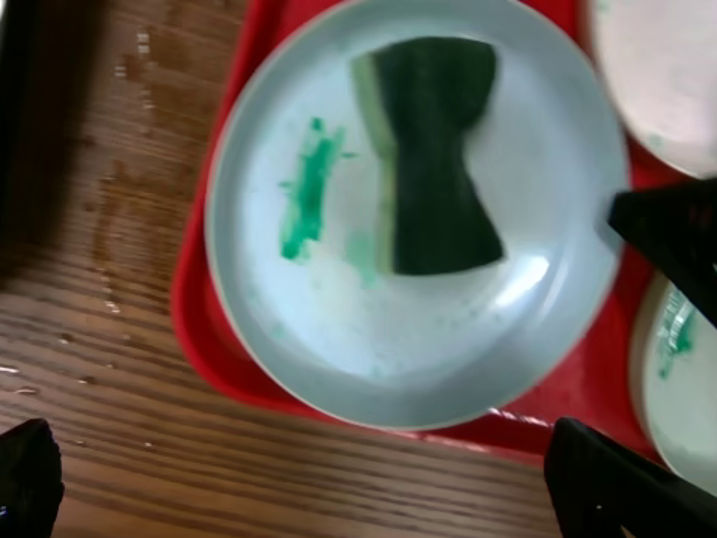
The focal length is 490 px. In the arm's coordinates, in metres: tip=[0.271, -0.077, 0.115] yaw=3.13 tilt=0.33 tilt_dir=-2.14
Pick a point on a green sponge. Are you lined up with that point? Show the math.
Green sponge: at (425, 77)
Spot straight below the gripper: (252, 303)
Offset right in the picture ≈ 0.060 m
Offset up in the picture ≈ 0.088 m
Picture right, in the arm's axes = (cos(yaw), sin(yaw)) = (cos(3.13), sin(3.13)) = (-1.000, 0.012)
Picture up, in the arm's axes = (-sin(yaw), cos(yaw)) = (-0.012, -1.000)
Move = offset right × picture right + offset up × picture up = 0.060 × (-1.000, 0.012) + 0.088 × (-0.012, -1.000) = (-0.061, -0.087) m
New position = tip + move = (0.271, -0.077) + (-0.061, -0.087) = (0.210, -0.164) m
Distance to move = √((-0.061)² + (-0.087)²) = 0.106 m
Lined up (within 0.02 m)? 0.106 ≥ 0.02, so no
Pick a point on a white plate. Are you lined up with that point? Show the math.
White plate: at (401, 351)
Spot straight below the gripper: (252, 303)
Offset right in the picture ≈ 0.070 m
Offset up in the picture ≈ -0.027 m
Picture right, in the arm's axes = (cos(yaw), sin(yaw)) = (cos(3.13), sin(3.13)) = (-1.000, 0.012)
Picture up, in the arm's axes = (-sin(yaw), cos(yaw)) = (-0.012, -1.000)
Move = offset right × picture right + offset up × picture up = 0.070 × (-1.000, 0.012) + (-0.027) × (-0.012, -1.000) = (-0.070, 0.028) m
New position = tip + move = (0.271, -0.077) + (-0.070, 0.028) = (0.201, -0.049) m
Distance to move = √((-0.070)² + 0.028²) = 0.075 m
Lined up (within 0.02 m)? 0.075 ≥ 0.02, so no
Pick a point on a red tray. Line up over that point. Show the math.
Red tray: at (582, 392)
Spot straight below the gripper: (252, 303)
Offset right in the picture ≈ 0.176 m
Offset up in the picture ≈ -0.058 m
Picture right, in the arm's axes = (cos(yaw), sin(yaw)) = (cos(3.13), sin(3.13)) = (-1.000, 0.012)
Picture up, in the arm's axes = (-sin(yaw), cos(yaw)) = (-0.012, -1.000)
Move = offset right × picture right + offset up × picture up = 0.176 × (-1.000, 0.012) + (-0.058) × (-0.012, -1.000) = (-0.175, 0.060) m
New position = tip + move = (0.271, -0.077) + (-0.175, 0.060) = (0.096, -0.017) m
Distance to move = √((-0.175)² + 0.060²) = 0.185 m
Lined up before moving (within 0.02 m)? 0.185 ≥ 0.02, so no
